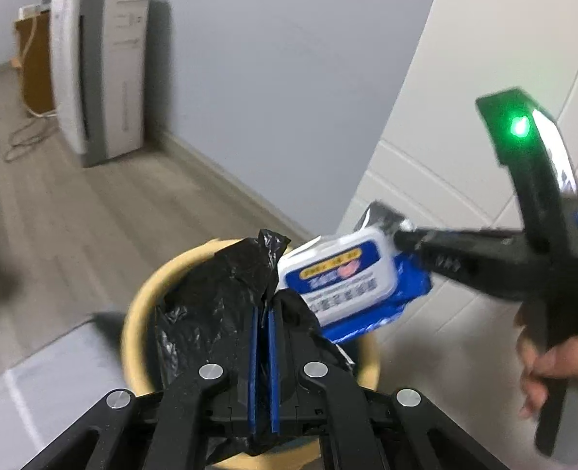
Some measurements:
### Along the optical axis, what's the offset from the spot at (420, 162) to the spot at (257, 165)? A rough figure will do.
Estimated 386 millimeters.

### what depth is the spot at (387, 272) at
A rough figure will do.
Around 230 millimeters.

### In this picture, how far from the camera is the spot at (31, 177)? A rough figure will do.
Roughly 676 millimeters from the viewpoint.

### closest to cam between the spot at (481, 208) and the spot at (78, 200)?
The spot at (481, 208) is nearer.

